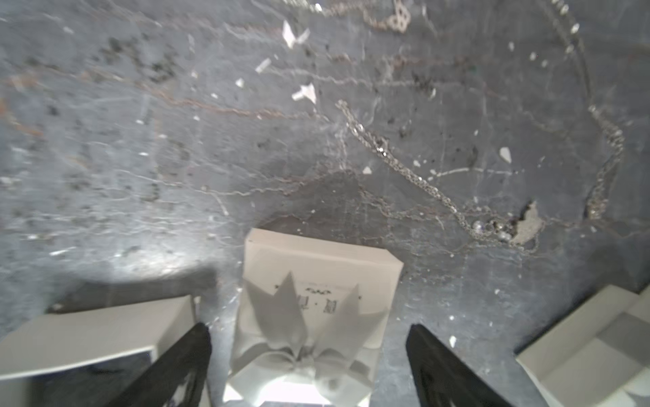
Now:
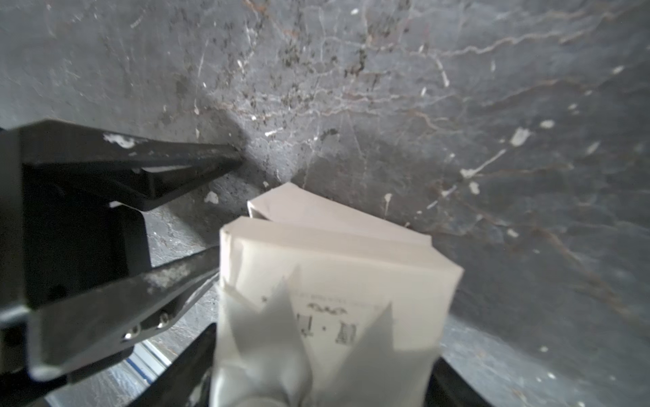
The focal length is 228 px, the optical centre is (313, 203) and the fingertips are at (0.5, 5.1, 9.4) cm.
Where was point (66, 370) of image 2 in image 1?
out of view
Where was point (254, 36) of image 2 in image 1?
[26, 156]
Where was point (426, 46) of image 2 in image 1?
[206, 187]
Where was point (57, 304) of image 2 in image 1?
out of view
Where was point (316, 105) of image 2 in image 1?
[114, 226]
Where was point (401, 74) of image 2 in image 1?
[191, 204]
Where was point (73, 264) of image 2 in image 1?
out of view
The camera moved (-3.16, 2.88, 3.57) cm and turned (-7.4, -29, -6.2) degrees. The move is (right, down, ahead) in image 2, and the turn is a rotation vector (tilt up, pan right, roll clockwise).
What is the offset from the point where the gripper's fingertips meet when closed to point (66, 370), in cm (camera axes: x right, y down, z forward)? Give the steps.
Match in image 1: out of view, so can't triangulate
Depth ≈ 7.7 cm
Right of the camera ≈ -8.4 cm
Down from the camera ≈ 5.3 cm
From the fingertips = (right, down, depth) - fingertips = (-8.4, 5.3, 7.7) - (0.5, 5.1, 9.4) = (-8.9, 0.2, -1.7) cm
Would closing now pinch that exact spot? no
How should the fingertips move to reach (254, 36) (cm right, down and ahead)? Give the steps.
Match in image 1: (26, 156)
Lens distortion: small
Corrected for the turn = (26, 156) rotated by (7.4, 29, 6.2) degrees = (219, 128)
Shift in y = 128 - 36 = 92 px
Pixels from centre = 128 - 203 = -75 px
Depth = (focal length * move down - pixels from centre * move ahead) / shift = (228 * 2.88 - (-75) * 3.57) / 92 = (656.64 - (-267.75)) / 92 = 924.39 / 92 = 10.0 cm
Right of the camera ≈ -2.6 cm
Down from the camera ≈ -6.8 cm
From the fingertips = (right, down, depth) - fingertips = (-2.6, -6.8, 10.0) - (0.5, 5.1, 9.4) = (-3.1, -11.9, 0.6) cm
Would closing now pinch that exact spot? no
